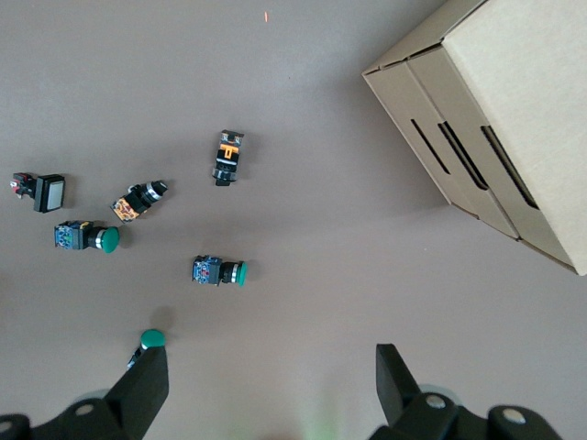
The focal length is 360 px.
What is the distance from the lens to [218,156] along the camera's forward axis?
47.9 centimetres

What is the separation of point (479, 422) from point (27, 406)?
79.0cm

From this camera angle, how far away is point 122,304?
0.57m

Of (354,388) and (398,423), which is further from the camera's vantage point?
(354,388)

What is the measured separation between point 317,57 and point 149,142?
262mm

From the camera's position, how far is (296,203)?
1.764ft

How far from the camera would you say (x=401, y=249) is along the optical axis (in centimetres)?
57.1

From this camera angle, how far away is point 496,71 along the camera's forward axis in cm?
25.6

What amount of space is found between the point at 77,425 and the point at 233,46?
1.546 feet

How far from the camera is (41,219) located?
0.52 metres

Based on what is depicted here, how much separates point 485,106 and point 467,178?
15.4 cm

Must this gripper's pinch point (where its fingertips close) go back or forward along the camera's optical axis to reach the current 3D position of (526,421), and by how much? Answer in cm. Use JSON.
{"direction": "back", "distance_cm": 7.2}

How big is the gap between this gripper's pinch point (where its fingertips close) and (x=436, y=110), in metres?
0.29

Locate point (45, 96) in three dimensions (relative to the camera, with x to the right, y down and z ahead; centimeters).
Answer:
(-33.7, -16.8, 47.3)

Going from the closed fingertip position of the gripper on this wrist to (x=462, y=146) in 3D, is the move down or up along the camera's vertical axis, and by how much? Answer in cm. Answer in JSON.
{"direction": "up", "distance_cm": 13.5}

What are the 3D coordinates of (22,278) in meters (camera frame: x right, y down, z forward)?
(-0.427, 0.089, 0.550)

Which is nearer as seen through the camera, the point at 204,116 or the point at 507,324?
the point at 204,116

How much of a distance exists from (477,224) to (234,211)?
0.39 metres

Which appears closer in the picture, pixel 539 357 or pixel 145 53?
pixel 145 53

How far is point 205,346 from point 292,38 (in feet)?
1.64

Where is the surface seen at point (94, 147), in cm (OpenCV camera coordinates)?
(-28.4, -10.5, 49.6)

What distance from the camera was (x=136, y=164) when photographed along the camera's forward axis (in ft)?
1.66

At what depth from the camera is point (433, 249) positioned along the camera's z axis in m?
0.57

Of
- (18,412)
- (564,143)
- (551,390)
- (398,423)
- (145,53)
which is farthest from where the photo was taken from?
(551,390)

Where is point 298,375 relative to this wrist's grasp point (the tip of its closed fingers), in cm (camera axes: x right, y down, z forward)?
(1.6, 21.7, 47.2)

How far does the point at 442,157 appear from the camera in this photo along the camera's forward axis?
428 mm

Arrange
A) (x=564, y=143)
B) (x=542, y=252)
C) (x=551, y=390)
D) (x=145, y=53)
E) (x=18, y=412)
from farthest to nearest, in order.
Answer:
(x=551, y=390) > (x=18, y=412) > (x=145, y=53) > (x=542, y=252) > (x=564, y=143)
